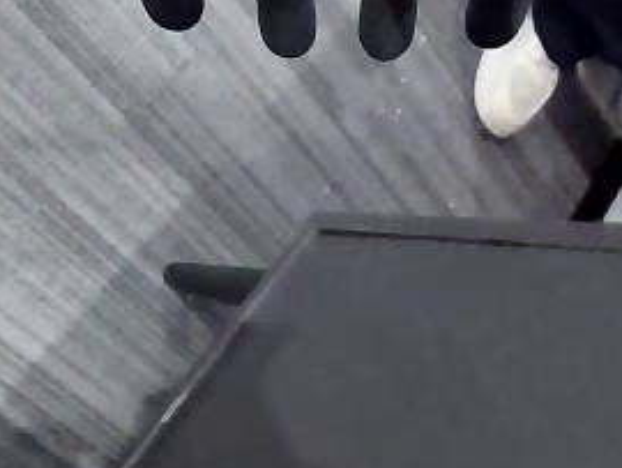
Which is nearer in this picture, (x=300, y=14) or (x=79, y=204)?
(x=300, y=14)

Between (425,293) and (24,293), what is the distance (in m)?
0.411

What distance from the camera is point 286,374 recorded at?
0.376m

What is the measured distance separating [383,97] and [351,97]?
0.137 feet

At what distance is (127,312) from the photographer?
668 mm

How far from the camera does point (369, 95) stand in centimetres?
75.3

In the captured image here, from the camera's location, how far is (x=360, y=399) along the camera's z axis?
12.66 inches

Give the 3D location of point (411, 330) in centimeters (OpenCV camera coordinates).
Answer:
(4.7, 4.5, 32.8)

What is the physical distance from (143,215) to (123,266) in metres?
0.048

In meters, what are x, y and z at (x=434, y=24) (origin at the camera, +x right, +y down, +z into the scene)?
(0.143, -0.246, 0.777)

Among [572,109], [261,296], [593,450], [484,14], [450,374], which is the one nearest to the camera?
[484,14]

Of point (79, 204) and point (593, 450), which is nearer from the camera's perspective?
point (593, 450)

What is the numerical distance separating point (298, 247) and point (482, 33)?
0.329 metres

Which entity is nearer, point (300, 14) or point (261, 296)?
point (300, 14)

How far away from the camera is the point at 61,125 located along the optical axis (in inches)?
24.52

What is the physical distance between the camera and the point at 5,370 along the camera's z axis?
63.2 centimetres

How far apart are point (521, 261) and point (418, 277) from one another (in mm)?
63

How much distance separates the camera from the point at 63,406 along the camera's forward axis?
65.0cm

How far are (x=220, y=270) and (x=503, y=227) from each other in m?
0.322

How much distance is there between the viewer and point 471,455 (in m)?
0.260

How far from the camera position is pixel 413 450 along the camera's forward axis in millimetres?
280

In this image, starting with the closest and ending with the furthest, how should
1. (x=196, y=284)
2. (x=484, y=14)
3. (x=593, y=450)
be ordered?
1. (x=484, y=14)
2. (x=593, y=450)
3. (x=196, y=284)

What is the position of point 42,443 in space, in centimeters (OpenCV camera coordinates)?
(-22.1, 17.2, 64.9)
